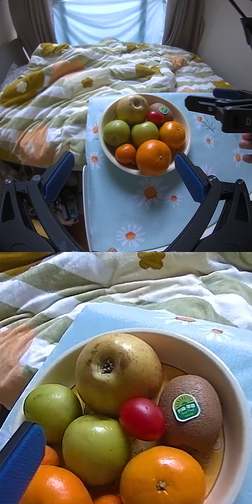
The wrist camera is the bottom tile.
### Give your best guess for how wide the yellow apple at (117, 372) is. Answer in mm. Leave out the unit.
70

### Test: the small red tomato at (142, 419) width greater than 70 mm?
nope

